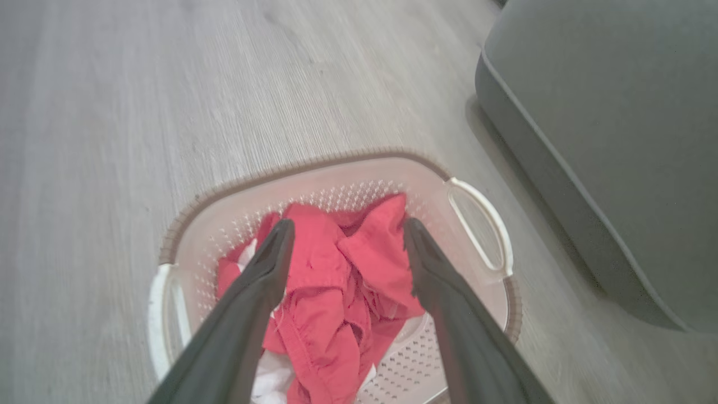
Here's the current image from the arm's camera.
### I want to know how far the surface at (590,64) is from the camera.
approximately 0.361 metres

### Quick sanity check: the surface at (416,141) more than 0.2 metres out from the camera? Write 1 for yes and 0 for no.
1

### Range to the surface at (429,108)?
approximately 0.605 metres

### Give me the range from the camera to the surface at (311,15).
approximately 0.665 metres

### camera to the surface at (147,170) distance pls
approximately 0.401 metres

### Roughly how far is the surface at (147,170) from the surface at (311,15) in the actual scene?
approximately 0.522 metres

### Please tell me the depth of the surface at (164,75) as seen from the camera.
approximately 0.485 metres

